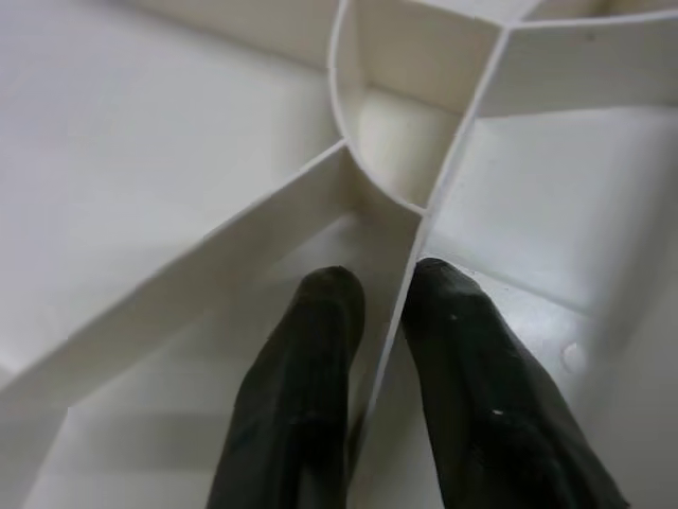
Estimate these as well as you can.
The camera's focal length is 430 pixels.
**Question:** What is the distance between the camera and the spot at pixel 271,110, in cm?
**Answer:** I'd estimate 12.2 centimetres.

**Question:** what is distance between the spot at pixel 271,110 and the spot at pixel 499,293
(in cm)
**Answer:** It's about 7.9 centimetres.

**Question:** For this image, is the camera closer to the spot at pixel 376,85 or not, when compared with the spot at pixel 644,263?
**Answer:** No.

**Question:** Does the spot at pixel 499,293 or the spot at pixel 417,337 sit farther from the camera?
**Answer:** Farther: the spot at pixel 499,293

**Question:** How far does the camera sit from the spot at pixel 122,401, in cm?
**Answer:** I'd say 11.6 centimetres.

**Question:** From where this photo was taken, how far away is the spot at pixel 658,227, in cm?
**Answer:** That's 10.1 centimetres.

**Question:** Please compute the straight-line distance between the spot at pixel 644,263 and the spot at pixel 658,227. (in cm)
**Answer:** About 0.9 centimetres, straight-line.

